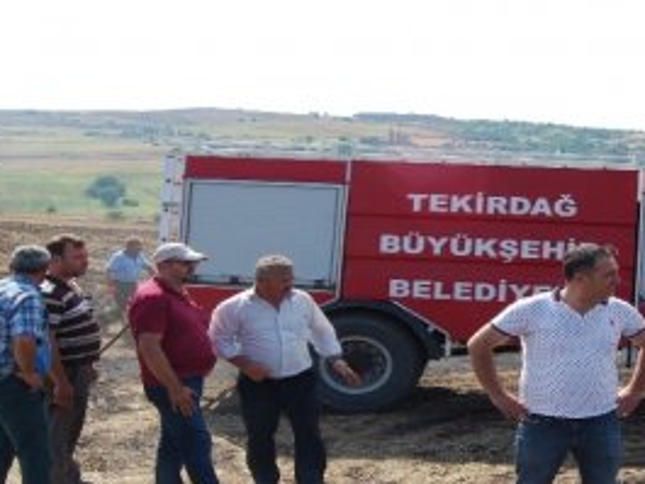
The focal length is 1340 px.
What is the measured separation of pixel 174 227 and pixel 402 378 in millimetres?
2482

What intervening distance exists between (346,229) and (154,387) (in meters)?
4.28

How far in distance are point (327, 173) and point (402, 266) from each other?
1079mm

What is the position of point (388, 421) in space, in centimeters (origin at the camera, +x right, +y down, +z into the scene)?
(59, 160, 1190)

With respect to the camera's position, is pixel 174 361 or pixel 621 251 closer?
pixel 174 361

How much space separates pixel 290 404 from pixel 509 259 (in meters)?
3.97

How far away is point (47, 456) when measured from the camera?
7.79 metres

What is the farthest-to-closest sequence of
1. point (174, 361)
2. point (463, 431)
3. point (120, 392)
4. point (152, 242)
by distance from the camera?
1. point (152, 242)
2. point (120, 392)
3. point (463, 431)
4. point (174, 361)

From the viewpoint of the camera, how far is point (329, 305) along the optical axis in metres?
12.1

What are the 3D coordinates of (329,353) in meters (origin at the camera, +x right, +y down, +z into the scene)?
(0.05, 0.71, 8.56)

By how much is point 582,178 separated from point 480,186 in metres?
0.93

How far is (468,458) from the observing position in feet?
33.9

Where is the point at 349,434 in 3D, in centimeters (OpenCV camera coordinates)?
(23, 163, 1139)

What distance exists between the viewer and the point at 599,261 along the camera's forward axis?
6.39 meters

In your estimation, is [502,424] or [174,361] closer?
[174,361]

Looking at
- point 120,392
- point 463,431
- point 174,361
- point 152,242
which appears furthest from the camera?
point 152,242

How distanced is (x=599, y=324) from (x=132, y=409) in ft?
23.2

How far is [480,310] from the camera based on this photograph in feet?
39.3

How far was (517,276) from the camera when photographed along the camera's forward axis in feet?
39.1

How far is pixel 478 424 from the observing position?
11.8 m

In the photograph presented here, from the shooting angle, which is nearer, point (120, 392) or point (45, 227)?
point (120, 392)

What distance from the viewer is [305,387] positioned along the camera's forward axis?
858cm

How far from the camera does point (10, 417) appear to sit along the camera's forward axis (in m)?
7.57
